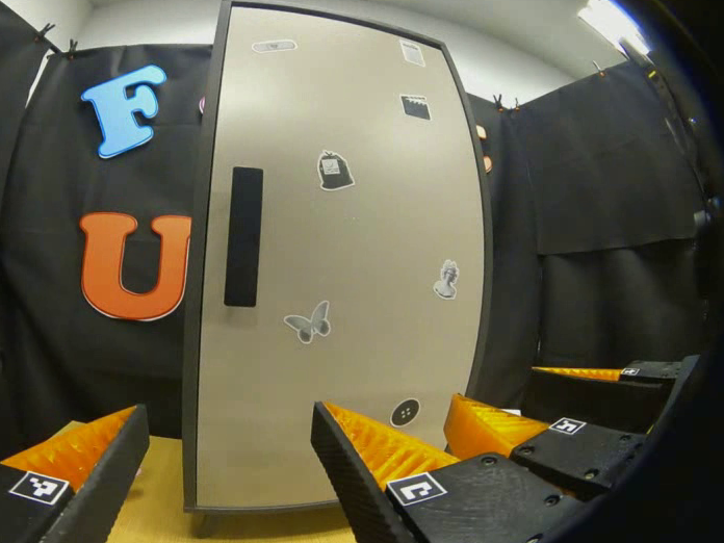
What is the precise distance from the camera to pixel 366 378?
0.358 m

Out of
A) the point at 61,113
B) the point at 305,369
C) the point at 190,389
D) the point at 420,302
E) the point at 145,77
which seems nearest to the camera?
the point at 190,389

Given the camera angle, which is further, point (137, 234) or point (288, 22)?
point (137, 234)

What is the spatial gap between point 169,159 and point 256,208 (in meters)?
0.560

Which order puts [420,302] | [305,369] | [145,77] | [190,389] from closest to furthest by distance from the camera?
[190,389] → [305,369] → [420,302] → [145,77]

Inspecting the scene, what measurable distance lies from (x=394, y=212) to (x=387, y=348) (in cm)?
17.0

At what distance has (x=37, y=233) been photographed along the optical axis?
0.496 m

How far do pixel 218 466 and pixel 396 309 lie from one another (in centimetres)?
28.0

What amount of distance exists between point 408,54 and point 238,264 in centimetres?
43.7

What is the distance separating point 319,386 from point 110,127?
0.858 metres

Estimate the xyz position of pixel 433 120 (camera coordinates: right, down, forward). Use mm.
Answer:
(115, -226, 410)

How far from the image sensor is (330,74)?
0.348 metres

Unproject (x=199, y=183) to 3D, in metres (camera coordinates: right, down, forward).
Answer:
(-0.150, -0.097, 0.278)

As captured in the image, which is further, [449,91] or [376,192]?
[449,91]

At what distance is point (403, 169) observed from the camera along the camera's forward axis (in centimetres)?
38.0

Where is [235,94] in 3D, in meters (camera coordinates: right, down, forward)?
(-0.120, -0.222, 0.296)

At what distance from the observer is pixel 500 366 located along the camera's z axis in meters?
1.048

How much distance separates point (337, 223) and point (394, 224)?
70 mm

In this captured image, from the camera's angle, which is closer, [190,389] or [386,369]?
[190,389]

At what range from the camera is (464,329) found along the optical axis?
418 mm

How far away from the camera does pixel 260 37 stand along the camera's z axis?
1.028 feet

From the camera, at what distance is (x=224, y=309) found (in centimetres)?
28.8

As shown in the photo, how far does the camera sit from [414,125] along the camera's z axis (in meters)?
0.395
